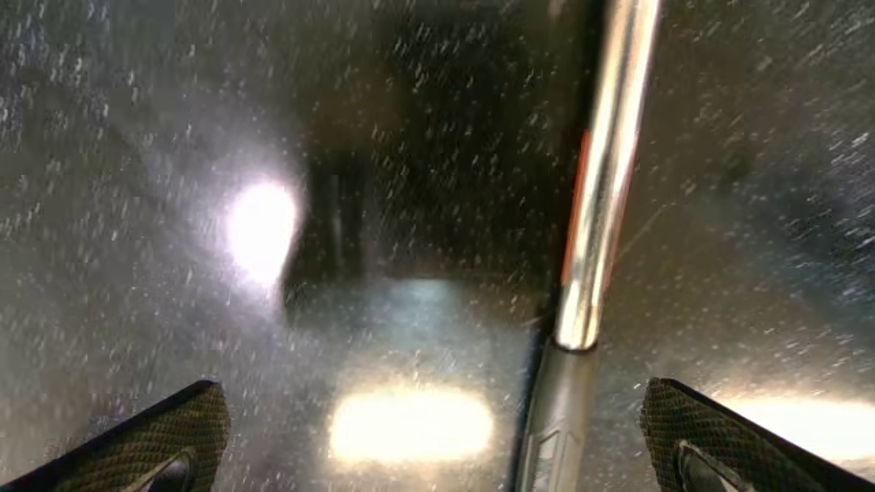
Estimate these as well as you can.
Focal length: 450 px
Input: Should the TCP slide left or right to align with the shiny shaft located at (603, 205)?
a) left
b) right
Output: b) right
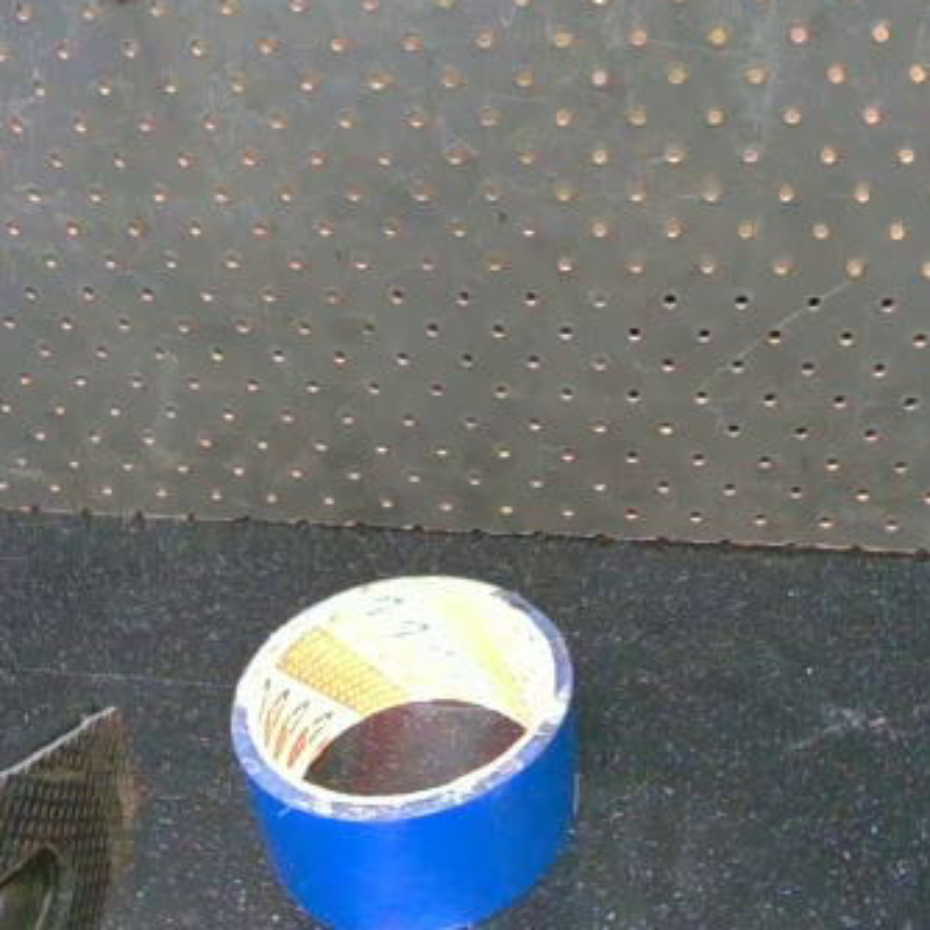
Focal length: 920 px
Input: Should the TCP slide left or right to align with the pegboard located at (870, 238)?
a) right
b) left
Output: a) right
